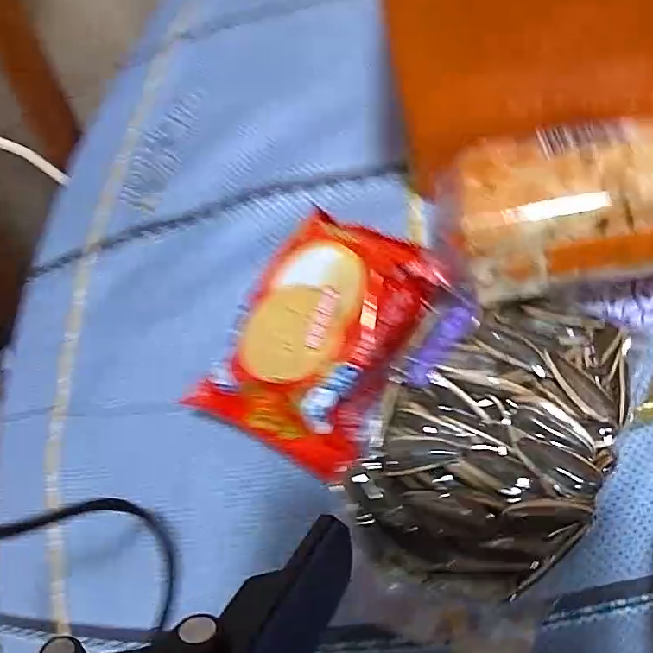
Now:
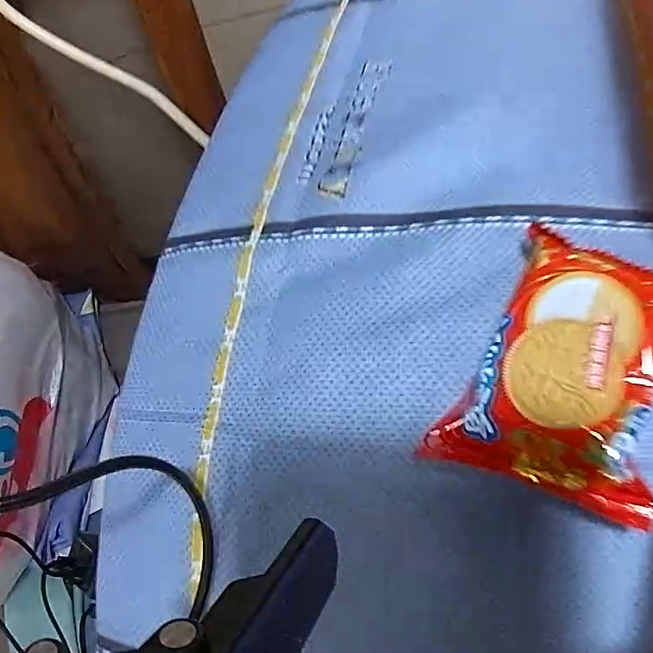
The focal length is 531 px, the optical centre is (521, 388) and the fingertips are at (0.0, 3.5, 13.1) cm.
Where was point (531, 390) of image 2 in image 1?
[264, 350]
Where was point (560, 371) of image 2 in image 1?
[288, 333]
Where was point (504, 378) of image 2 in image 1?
[245, 340]
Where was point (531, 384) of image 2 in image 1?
[264, 345]
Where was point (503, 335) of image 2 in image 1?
[250, 301]
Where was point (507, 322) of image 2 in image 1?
[256, 289]
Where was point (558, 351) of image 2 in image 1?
[290, 314]
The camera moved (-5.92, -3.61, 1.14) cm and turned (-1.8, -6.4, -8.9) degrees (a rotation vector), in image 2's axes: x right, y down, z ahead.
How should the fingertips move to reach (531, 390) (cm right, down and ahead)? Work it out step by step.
Same point in image 1: (264, 350)
Lens distortion: too large to triangulate
Estimated depth ≈ 13.7 cm
Right of the camera = (x - centre x) * depth / focal length = (531 - 521) * 13.7 / 531 = 0.3 cm
Down from the camera = (y - centre y) * depth / focal length = (390 - 388) * 13.7 / 531 = 0.1 cm
Offset = (right, down, depth) - fingertips = (0.3, 0.1, 13.7) - (0.0, 3.5, 13.1) = (0.3, -3.4, 0.6) cm
Is that point where the fingertips would close? no
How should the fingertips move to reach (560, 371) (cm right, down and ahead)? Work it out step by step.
Same point in image 1: (288, 333)
Lens distortion: too large to triangulate
Estimated depth ≈ 13.8 cm
Right of the camera = (x - centre x) * depth / focal length = (560 - 521) * 13.8 / 531 = 1.0 cm
Down from the camera = (y - centre y) * depth / focal length = (371 - 388) * 13.8 / 531 = -0.4 cm
Offset = (right, down, depth) - fingertips = (1.0, -0.4, 13.8) - (0.0, 3.5, 13.1) = (1.0, -3.9, 0.7) cm
Is that point where the fingertips would close? no
